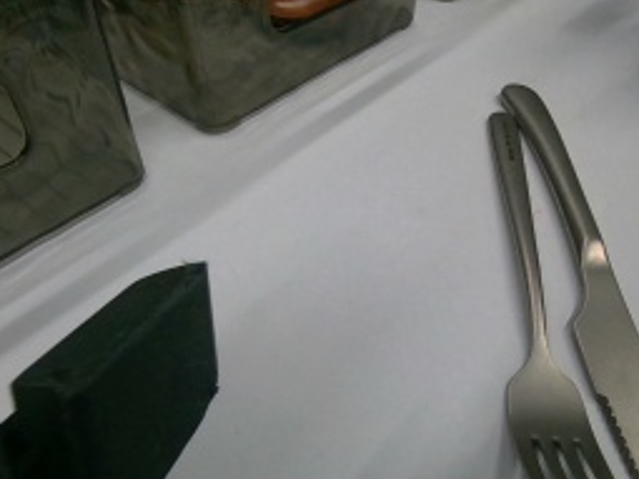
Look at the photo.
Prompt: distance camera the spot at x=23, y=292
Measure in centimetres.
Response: 18.7 cm

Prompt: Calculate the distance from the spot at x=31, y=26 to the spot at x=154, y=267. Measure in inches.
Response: 3.1 in

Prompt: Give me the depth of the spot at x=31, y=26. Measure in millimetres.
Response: 162 mm

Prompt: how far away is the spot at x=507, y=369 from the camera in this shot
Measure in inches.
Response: 6.4 in

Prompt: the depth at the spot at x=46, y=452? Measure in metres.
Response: 0.067 m

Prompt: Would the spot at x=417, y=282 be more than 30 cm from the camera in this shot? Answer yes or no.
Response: no

